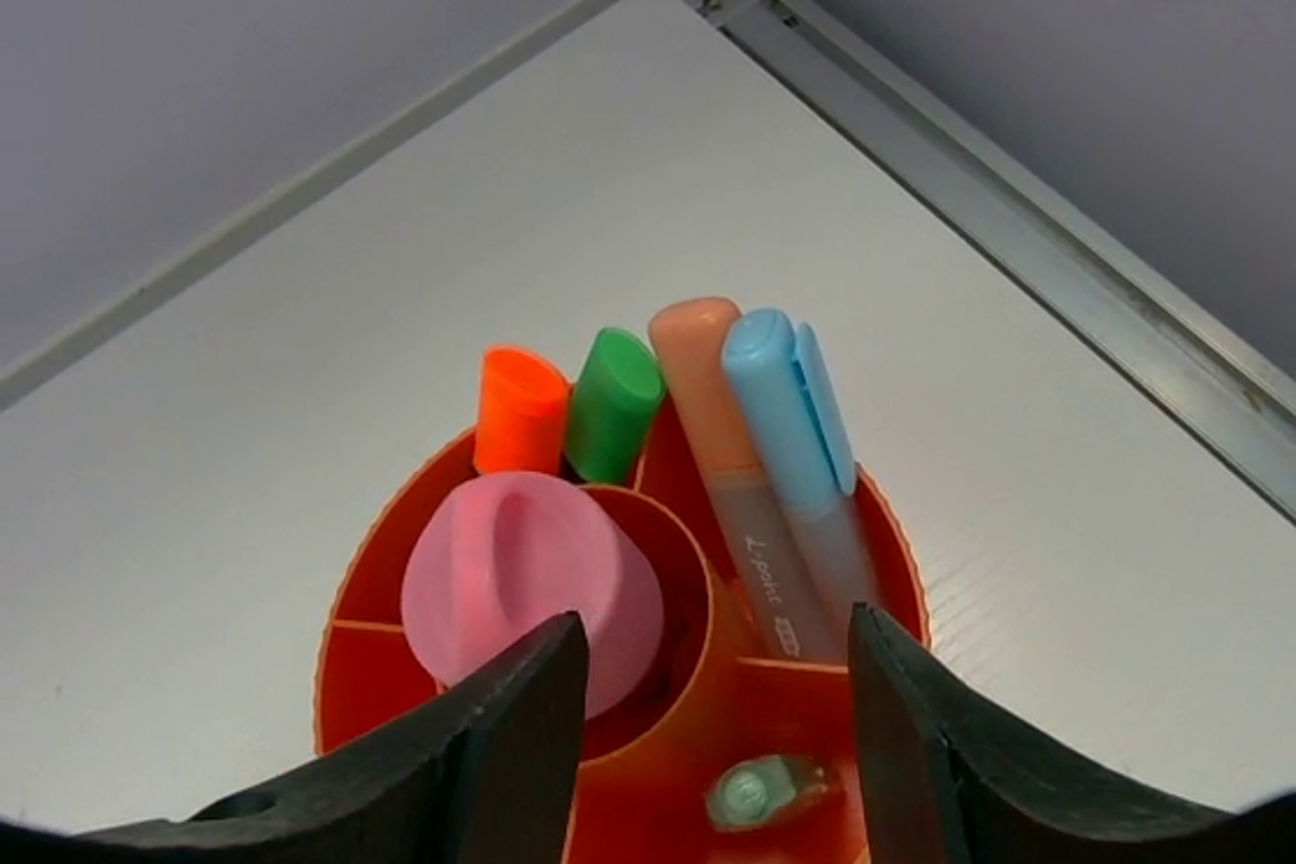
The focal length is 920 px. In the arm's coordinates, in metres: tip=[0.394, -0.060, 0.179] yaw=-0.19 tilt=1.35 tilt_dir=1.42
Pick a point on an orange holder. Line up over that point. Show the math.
Orange holder: at (372, 579)
Where the gripper would land: (783, 728)
Gap right in the image ≈ -0.103 m
Gap up in the image ≈ 0.042 m
Image right, in the arm's axes = (cos(yaw), sin(yaw)) = (cos(-0.19), sin(-0.19)) = (0.982, -0.189)
Image up, in the arm's axes = (-sin(yaw), cos(yaw)) = (0.189, 0.982)
Move = gap right × image right + gap up × image up = -0.103 × (0.982, -0.189) + 0.042 × (0.189, 0.982) = (-0.093, 0.061) m
Goal = tip + move = (0.394, -0.060) + (-0.093, 0.061) = (0.301, 0.001) m
Distance to move = √((-0.093)² + 0.061²) = 0.111 m
Lined up already (within 0.02 m)? 0.111 ≥ 0.02, so no
